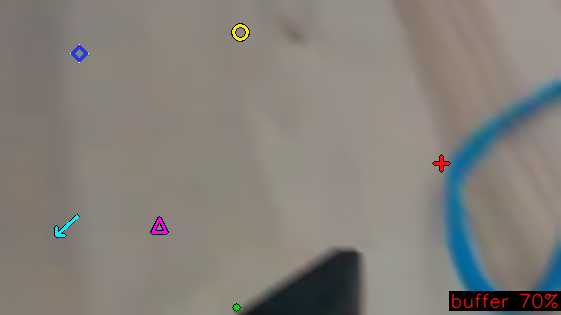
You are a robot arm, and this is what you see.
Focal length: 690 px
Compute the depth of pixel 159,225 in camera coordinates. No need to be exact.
0.18 metres
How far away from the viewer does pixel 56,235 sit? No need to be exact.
0.19 metres
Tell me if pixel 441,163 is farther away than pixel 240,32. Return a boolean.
false
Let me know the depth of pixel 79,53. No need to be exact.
0.21 metres
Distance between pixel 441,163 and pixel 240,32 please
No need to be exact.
0.07 metres
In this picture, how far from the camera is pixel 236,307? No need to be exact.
0.17 metres
